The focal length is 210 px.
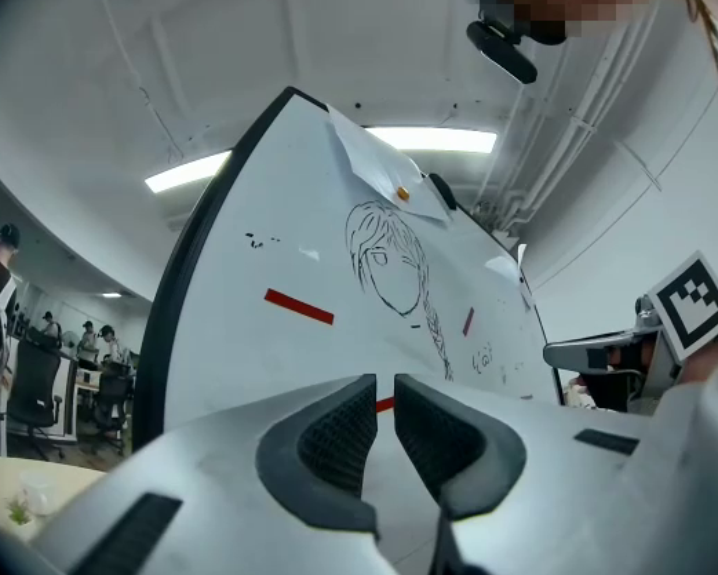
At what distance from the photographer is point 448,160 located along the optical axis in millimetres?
2220

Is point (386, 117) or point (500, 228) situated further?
point (500, 228)

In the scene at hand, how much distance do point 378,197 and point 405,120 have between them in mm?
2388

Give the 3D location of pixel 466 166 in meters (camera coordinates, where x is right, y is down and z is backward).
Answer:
(1.393, -1.596, -2.258)

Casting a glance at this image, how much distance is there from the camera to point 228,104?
1.628 metres

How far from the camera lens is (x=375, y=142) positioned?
0.371 meters

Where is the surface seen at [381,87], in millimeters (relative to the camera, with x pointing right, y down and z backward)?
(177, -2025, -1580)

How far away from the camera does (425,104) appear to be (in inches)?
66.52

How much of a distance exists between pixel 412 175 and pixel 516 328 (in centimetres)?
51.0

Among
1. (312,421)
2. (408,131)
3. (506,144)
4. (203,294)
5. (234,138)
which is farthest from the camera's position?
(234,138)

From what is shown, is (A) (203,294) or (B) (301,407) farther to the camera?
(A) (203,294)

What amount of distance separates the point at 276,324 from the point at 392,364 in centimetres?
12.3

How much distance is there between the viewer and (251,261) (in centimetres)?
16.8

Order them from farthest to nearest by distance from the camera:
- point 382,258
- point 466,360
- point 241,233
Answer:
point 466,360
point 382,258
point 241,233

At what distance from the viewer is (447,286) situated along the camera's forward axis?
1.116 ft

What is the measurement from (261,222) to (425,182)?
44.5cm

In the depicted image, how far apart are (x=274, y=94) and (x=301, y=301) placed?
2622mm

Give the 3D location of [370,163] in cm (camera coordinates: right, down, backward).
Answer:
(1.7, -22.8, -34.5)

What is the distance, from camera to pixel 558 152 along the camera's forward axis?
1221 millimetres

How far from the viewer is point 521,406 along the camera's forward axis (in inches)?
2.43

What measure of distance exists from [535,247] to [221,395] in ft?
11.854

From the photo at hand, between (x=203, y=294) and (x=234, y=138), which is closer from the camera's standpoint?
(x=203, y=294)

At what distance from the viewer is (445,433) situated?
70mm
